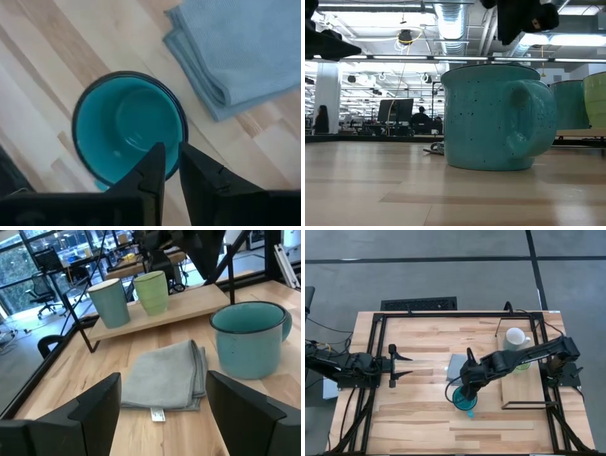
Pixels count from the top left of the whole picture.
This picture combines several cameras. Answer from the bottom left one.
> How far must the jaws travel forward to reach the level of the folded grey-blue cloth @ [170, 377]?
The approach depth from the fingertips to the folded grey-blue cloth @ [170, 377] is about 235 millimeters.
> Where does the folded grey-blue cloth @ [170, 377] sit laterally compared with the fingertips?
The left/right displacement of the folded grey-blue cloth @ [170, 377] relative to the tool tip is 37 millimeters right.
